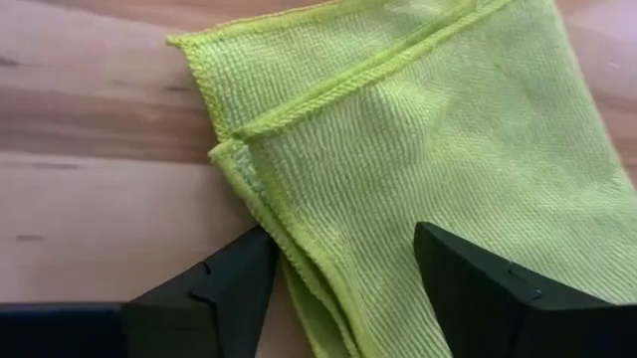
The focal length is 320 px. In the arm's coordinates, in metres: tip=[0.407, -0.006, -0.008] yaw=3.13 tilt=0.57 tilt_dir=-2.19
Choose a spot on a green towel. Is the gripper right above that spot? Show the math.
Green towel: pixel (401, 108)
Spot straight below the gripper: (350, 238)
Gap right in the image: about 0.013 m
Gap up in the image: about 0.042 m
Image right, in the arm's axes = (cos(yaw), sin(yaw)) = (cos(3.13), sin(3.13)) = (-1.000, 0.012)
Image up, in the arm's axes = (-sin(yaw), cos(yaw)) = (-0.012, -1.000)
Move = gap right * image right + gap up * image up = 0.013 * (-1.000, 0.012) + 0.042 * (-0.012, -1.000) = (-0.014, -0.042) m
Goal = tip + move = (0.407, -0.006) + (-0.014, -0.042) = (0.393, -0.048) m
Distance to move = sqrt((-0.014)^2 + (-0.042)^2) = 0.044 m
Lined up (within 0.02 m)? 0.044 >= 0.02, so no
